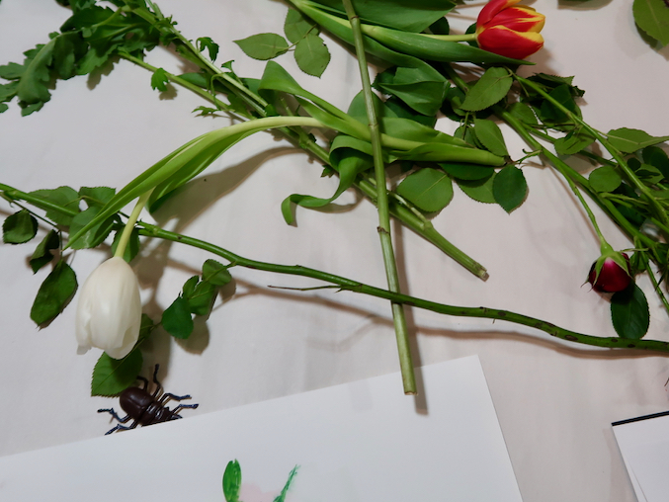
Before I pick it up, is the white tulip at pixel (109, 309) wider than 1.7 centimetres? Reply YES or NO. YES
What's the biggest dimension of the white tulip at pixel (109, 309), in centimeters? A rough figure will do. Just the number. 6
Let me check the distance from the plastic insect figurine at pixel (146, 405) to the white tulip at pixel (109, 309). Use centimeters. A rough figure will do. Just the number. 8
